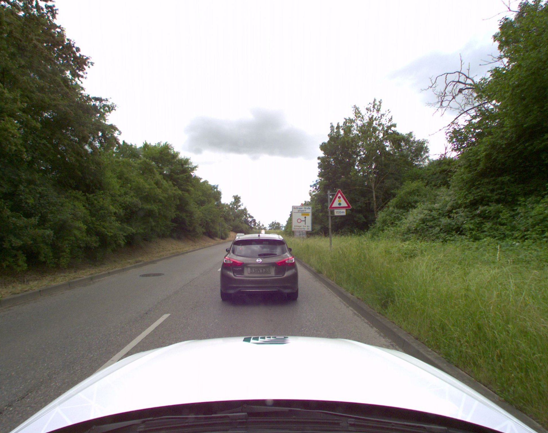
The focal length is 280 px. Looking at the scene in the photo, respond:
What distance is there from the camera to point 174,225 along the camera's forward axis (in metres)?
25.1

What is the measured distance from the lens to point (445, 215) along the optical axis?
15.3 metres

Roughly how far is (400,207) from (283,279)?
19.8 metres

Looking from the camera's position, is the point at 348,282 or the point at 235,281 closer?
the point at 235,281

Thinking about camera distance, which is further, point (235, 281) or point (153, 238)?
point (153, 238)

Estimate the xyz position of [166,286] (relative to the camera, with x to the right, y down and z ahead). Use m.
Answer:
(-3.09, 1.99, 7.72)

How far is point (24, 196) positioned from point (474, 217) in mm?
17429

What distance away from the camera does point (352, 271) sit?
6.77 metres

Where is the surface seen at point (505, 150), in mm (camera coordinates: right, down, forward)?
(9786, -2745, 12403)

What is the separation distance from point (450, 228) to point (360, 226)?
59.9 ft

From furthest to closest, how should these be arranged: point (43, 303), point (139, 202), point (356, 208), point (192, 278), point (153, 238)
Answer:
point (356, 208) → point (153, 238) → point (139, 202) → point (192, 278) → point (43, 303)

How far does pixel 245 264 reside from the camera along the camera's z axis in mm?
5828

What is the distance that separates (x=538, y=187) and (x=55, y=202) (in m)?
18.7

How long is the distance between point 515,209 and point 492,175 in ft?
6.53

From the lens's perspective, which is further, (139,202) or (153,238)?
(153,238)

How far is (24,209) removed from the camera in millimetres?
8277

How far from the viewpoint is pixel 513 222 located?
10.9m

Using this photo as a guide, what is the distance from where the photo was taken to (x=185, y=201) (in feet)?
84.6

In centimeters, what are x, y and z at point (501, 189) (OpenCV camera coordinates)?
(1038, -117, 1326)

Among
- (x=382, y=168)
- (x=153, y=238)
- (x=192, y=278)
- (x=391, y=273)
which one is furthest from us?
(x=382, y=168)

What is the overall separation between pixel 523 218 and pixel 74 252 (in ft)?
54.1

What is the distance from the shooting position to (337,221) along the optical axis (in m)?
30.1

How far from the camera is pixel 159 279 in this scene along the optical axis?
29.3 ft
